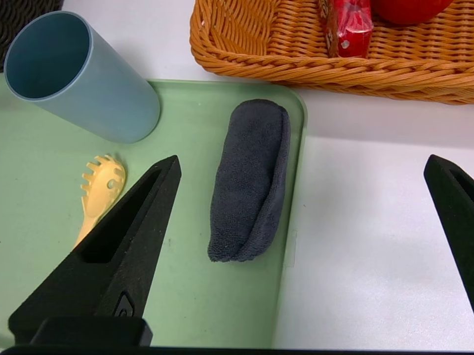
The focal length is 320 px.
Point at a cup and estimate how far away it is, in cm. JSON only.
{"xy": [78, 84], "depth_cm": 21.4}
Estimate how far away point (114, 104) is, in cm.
25.1
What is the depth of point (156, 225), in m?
0.10
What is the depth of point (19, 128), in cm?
35.0
